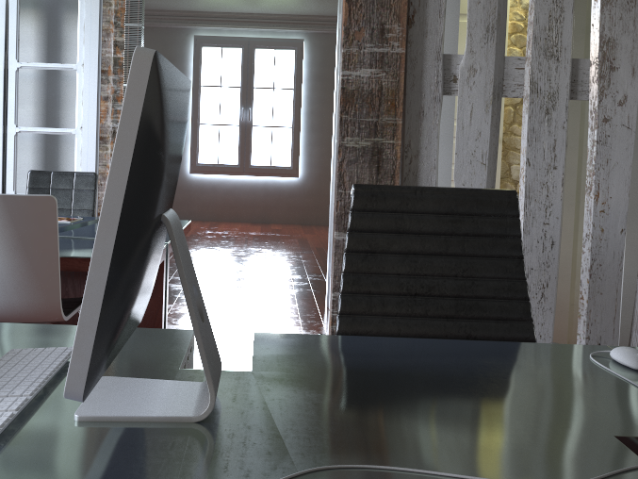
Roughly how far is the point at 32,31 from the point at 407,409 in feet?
17.2

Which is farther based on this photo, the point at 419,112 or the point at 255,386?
the point at 419,112

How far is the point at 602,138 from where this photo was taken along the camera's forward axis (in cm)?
246

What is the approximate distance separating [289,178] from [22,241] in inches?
370

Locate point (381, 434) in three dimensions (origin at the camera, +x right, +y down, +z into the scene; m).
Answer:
(0.08, 0.26, 1.13)

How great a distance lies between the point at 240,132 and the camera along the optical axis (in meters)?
11.9

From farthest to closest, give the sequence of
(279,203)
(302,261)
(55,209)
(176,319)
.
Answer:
(279,203), (302,261), (176,319), (55,209)

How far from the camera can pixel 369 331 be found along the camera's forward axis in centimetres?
205

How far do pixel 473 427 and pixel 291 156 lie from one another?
1092 centimetres

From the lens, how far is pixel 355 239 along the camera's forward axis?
2.09 metres

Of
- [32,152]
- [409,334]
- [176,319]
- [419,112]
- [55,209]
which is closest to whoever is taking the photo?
[409,334]

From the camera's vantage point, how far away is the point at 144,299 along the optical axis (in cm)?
122

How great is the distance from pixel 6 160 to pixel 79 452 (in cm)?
487

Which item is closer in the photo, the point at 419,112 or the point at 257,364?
the point at 257,364

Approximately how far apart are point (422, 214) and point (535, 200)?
1.69ft

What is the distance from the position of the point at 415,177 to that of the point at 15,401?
1531 millimetres

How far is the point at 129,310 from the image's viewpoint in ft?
3.48

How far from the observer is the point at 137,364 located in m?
1.40

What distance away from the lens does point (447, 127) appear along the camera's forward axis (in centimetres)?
270

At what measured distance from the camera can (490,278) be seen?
2.11 m

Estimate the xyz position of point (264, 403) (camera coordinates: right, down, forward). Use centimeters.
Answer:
(-8, 24, 123)

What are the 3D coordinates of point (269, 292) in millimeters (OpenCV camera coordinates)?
(-384, 405, 6390)
